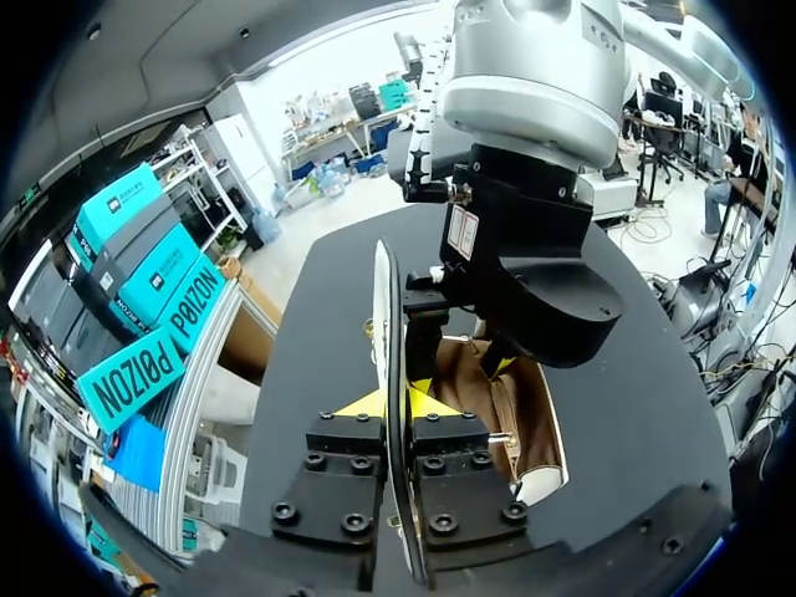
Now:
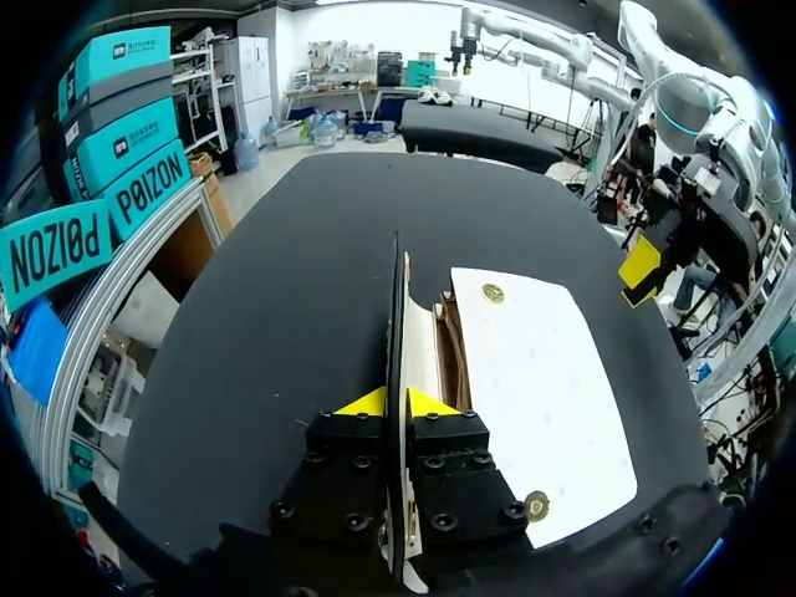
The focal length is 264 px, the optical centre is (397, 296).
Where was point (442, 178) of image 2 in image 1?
[426, 230]
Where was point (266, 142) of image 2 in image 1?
[281, 208]
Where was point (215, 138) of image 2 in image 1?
[232, 220]
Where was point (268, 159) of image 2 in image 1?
[288, 224]
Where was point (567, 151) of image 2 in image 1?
hidden
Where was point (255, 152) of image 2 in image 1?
[274, 222]
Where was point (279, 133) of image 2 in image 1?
[289, 196]
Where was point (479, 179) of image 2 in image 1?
hidden
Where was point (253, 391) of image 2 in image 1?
hidden
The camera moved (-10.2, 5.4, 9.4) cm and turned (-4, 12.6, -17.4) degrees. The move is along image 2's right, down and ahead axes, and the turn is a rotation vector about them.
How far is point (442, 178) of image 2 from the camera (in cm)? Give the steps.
Same point in image 1: (426, 230)
Lens distortion: too large to triangulate
Estimated depth: about 49.0 cm
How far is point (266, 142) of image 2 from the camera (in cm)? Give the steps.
Same point in image 1: (281, 208)
Lens distortion: too large to triangulate
Estimated depth: about 322.5 cm
